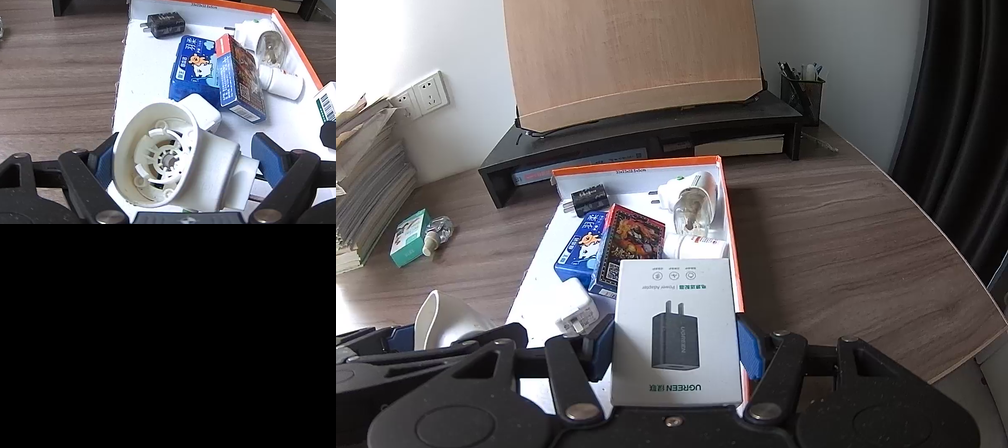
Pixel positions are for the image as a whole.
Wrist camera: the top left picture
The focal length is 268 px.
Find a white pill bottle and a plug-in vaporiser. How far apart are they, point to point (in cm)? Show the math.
White pill bottle: at (281, 83), depth ≈ 31.2 cm
Plug-in vaporiser: at (259, 40), depth ≈ 34.9 cm
Difference in the image plane ≈ 5.9 cm
Depth difference = 34.9 - 31.2 = 3.7 cm
Distance = √(difference in the image plane² + depth difference²) = √(5.9² + 3.7²) = 7.0 cm
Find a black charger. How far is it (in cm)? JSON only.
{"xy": [166, 25], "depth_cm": 36.9}
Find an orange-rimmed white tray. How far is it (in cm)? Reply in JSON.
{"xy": [148, 65], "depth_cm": 33.1}
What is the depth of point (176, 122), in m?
0.127
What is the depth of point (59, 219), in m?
0.055
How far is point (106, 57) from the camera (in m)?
0.331
